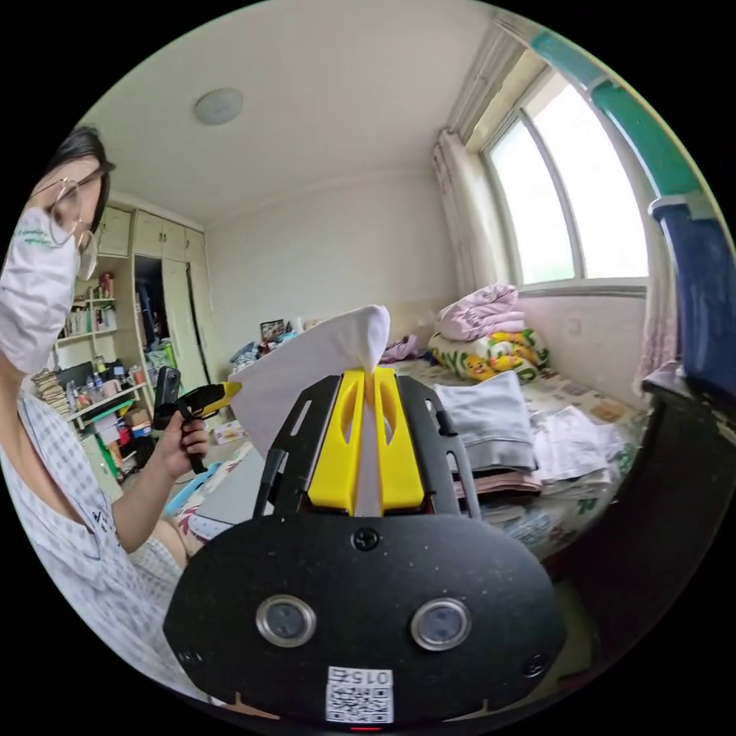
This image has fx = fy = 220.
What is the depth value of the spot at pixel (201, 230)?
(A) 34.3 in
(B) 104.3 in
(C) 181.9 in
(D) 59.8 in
B
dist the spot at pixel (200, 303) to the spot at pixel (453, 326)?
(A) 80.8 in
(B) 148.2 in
B
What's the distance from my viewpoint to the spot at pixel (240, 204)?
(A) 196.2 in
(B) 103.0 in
B
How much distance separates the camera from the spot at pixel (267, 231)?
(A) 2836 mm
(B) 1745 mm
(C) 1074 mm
A
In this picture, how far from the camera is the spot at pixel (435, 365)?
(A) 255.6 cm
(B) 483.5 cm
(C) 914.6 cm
A
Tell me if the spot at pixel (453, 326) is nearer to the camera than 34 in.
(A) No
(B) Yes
A
